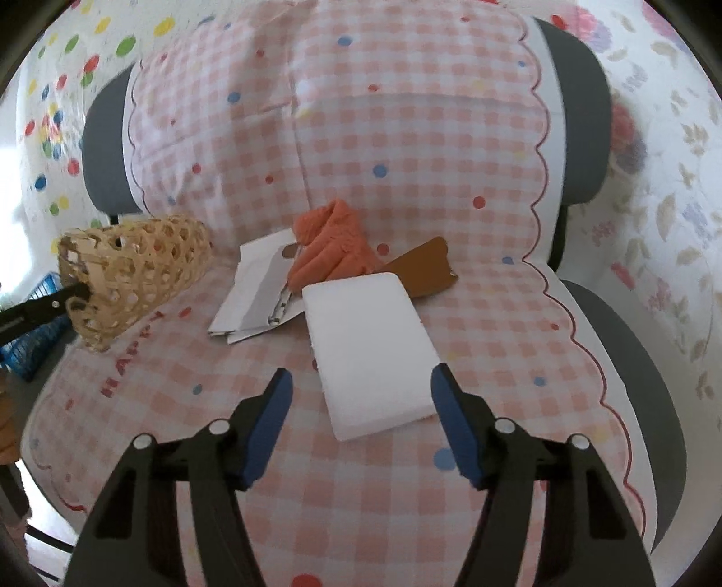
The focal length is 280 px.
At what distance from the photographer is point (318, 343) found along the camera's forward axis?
16.1 cm

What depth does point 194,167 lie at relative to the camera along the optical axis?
0.27m

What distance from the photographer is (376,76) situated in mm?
212

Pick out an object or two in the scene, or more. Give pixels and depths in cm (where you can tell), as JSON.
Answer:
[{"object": "pink checked cloth", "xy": [406, 149], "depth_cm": 25.6}, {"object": "chair", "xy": [582, 136]}]

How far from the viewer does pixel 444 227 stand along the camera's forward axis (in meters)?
0.31

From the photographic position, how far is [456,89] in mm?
210

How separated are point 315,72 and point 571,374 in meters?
0.37

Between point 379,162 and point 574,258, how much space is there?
1.731ft

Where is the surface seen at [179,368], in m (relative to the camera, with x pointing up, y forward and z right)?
(-0.049, 0.177, -0.139)

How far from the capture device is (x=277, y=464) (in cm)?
13.3

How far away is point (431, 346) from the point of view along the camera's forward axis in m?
0.16

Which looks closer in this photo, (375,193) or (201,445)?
(201,445)

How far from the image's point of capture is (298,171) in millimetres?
282

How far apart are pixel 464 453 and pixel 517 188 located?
0.981 ft

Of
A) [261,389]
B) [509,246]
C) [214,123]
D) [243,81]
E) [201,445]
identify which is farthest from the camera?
[509,246]

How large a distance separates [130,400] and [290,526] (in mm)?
152

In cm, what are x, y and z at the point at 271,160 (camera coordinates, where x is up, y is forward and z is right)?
(16.2, 27.2, -10.0)

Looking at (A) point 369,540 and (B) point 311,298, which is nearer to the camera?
(A) point 369,540
